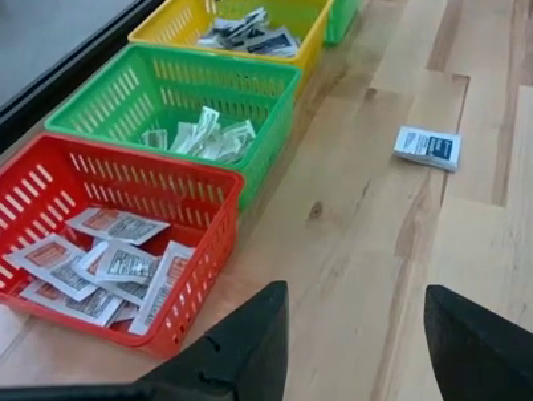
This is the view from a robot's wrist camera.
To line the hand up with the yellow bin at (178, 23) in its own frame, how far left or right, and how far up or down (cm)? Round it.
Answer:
left 15cm; up 10cm
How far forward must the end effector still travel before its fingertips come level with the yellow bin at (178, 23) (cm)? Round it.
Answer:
36cm
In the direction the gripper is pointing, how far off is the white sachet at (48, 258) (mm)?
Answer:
158mm
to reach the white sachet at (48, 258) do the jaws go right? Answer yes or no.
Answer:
no
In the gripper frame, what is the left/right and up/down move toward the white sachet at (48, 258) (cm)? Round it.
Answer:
left 19cm; down 6cm
